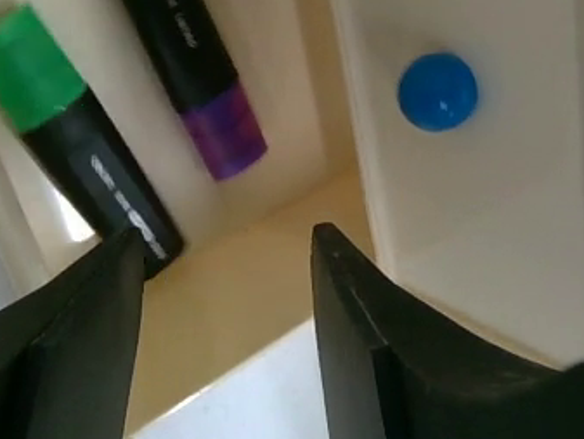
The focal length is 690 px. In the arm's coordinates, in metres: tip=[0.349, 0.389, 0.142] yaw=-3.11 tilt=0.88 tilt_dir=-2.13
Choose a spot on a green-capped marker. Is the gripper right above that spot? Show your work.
Green-capped marker: at (66, 137)
Spot straight below the gripper: (75, 168)
Error right in the image ≈ -0.003 m
Error up in the image ≈ 0.011 m
Image right, in the arm's axes = (cos(yaw), sin(yaw)) = (cos(-3.11), sin(-3.11)) = (-1.000, -0.032)
Image up, in the arm's axes = (-sin(yaw), cos(yaw)) = (0.032, -1.000)
Move = error right × image right + error up × image up = -0.003 × (-1.000, -0.032) + 0.011 × (0.032, -1.000) = (0.003, -0.011) m
New position = tip + move = (0.349, 0.389) + (0.003, -0.011) = (0.352, 0.378) m
Length of the move = √(0.003² + (-0.011)²) = 0.011 m
Lined up (within 0.02 m)? 0.011 < 0.02, so yes
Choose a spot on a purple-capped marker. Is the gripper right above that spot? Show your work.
Purple-capped marker: at (179, 33)
Spot straight below the gripper: (75, 168)
Error right in the image ≈ 0.038 m
Error up in the image ≈ 0.044 m
Image right, in the arm's axes = (cos(yaw), sin(yaw)) = (cos(-3.11), sin(-3.11)) = (-1.000, -0.032)
Image up, in the arm's axes = (-sin(yaw), cos(yaw)) = (0.032, -1.000)
Move = error right × image right + error up × image up = 0.038 × (-1.000, -0.032) + 0.044 × (0.032, -1.000) = (-0.037, -0.045) m
New position = tip + move = (0.349, 0.389) + (-0.037, -0.045) = (0.312, 0.344) m
Length of the move = √((-0.037)² + (-0.045)²) = 0.058 m
Lined up (within 0.02 m)? 0.058 ≥ 0.02, so no
